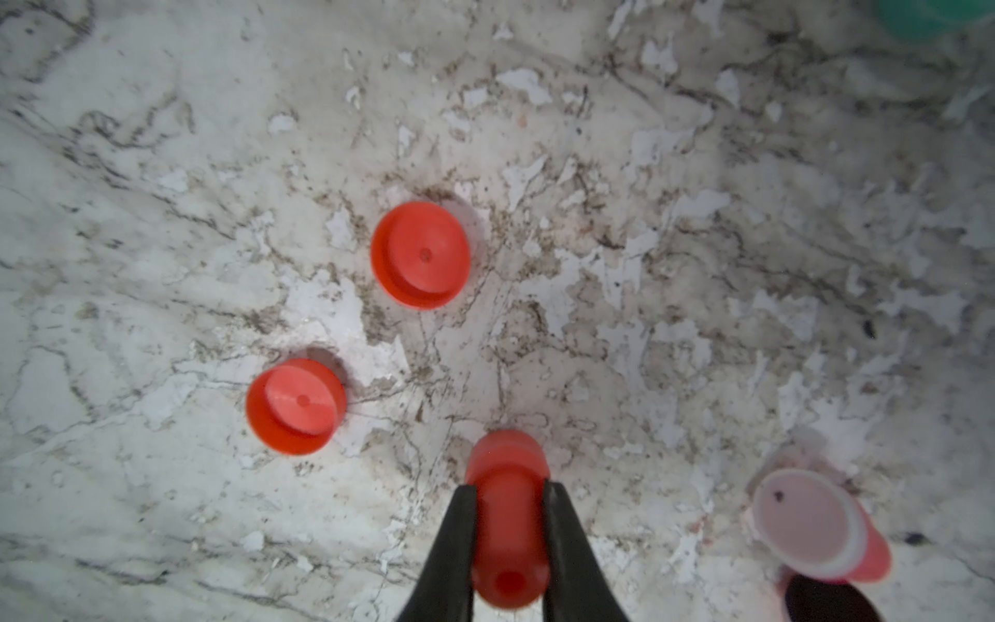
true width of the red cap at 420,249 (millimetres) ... 26
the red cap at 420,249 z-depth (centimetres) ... 9.7
